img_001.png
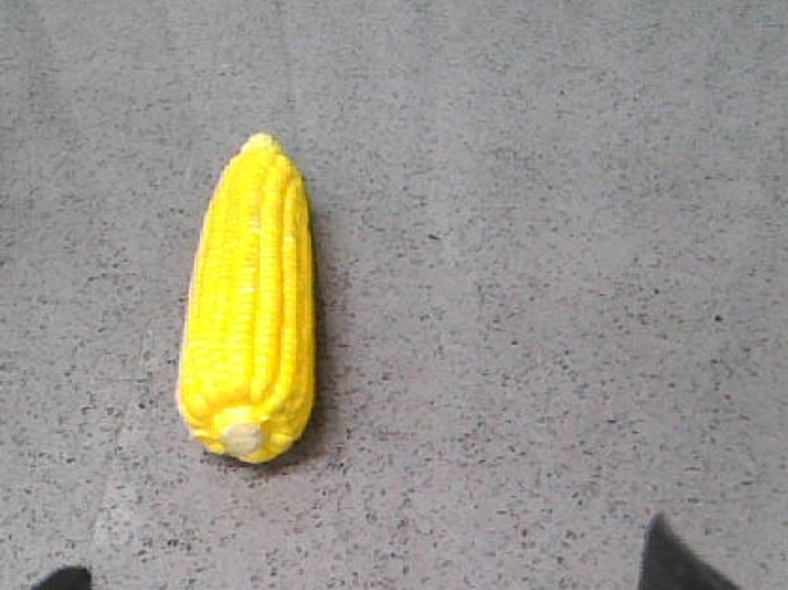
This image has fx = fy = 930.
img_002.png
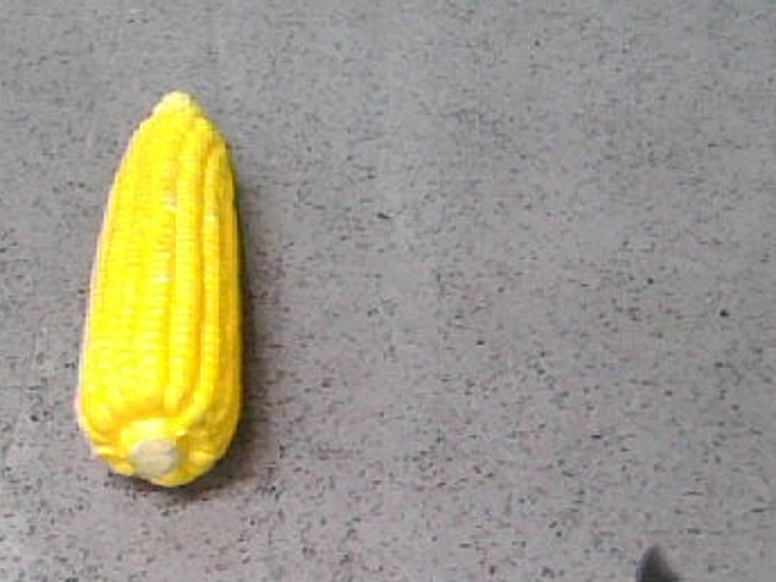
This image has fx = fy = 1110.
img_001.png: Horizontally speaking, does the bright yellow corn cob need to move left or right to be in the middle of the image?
Right.
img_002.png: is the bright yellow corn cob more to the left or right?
Left.
